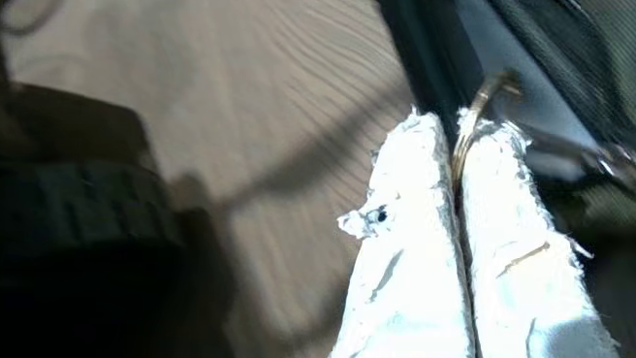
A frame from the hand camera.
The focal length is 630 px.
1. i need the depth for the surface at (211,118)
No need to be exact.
47cm
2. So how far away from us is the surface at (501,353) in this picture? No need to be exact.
8cm
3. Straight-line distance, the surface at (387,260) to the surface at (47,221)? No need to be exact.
31cm
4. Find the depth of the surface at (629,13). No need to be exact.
15cm
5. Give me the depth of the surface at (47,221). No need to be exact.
36cm
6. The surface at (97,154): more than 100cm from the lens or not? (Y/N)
N
